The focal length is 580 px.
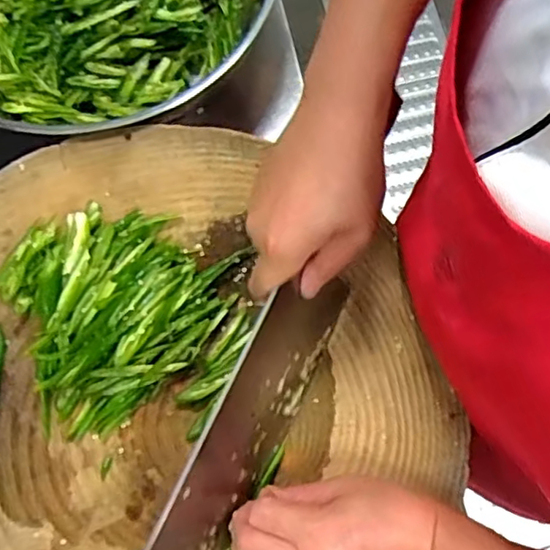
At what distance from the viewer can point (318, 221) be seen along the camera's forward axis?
31.8 centimetres

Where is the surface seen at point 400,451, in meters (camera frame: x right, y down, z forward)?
(0.093, 0.127, 0.405)

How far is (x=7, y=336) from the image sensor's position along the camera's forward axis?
47.0 cm

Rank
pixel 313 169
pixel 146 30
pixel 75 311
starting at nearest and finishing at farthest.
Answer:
pixel 313 169 < pixel 75 311 < pixel 146 30

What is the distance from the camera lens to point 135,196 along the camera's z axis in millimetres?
488

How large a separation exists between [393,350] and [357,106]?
7.78 inches

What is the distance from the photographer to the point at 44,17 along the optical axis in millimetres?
589

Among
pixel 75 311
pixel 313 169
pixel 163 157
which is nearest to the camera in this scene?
pixel 313 169

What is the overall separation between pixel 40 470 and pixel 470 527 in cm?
30.3

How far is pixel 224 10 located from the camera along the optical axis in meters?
0.620

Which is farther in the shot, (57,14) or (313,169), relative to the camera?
(57,14)

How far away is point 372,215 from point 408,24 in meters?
0.102

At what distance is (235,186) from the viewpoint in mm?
479

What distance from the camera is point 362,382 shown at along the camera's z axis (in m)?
0.424

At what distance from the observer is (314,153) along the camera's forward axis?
313 millimetres

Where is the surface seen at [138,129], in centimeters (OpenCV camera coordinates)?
(-10.7, -11.9, 49.8)

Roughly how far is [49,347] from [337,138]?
0.861ft

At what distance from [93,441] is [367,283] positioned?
0.231 m

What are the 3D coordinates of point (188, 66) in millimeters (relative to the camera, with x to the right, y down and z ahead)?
(-81, -210, 606)

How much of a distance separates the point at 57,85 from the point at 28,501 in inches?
14.33

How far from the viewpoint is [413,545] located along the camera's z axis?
343 millimetres

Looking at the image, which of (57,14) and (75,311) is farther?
(57,14)
